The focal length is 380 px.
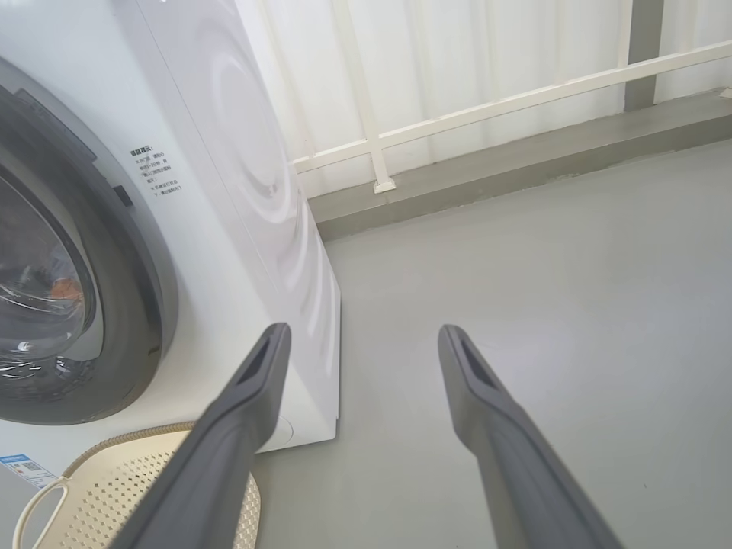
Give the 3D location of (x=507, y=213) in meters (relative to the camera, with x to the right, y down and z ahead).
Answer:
(0.397, -0.171, 1.097)

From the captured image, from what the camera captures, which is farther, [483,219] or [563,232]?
[483,219]

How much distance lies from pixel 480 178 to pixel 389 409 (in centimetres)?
82.5

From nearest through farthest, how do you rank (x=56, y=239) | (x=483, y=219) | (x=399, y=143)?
(x=56, y=239), (x=483, y=219), (x=399, y=143)

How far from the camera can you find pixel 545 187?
116.8 centimetres

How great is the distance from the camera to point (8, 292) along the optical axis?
446mm

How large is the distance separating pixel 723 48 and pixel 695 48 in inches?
2.86

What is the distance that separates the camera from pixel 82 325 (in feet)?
1.378

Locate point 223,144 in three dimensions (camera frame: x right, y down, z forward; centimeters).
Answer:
(-16.8, -15.2, 44.3)

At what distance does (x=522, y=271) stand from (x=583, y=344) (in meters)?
0.249

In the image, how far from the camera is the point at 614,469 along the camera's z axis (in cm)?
46.8

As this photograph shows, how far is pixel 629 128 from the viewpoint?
120.7cm

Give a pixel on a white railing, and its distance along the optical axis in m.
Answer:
[514,100], 1.237 m

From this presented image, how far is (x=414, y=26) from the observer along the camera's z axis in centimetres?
115.9

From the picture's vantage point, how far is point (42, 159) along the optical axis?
295 mm

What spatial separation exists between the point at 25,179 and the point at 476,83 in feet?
4.068

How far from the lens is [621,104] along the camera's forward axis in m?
1.332

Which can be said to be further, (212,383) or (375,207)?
(375,207)
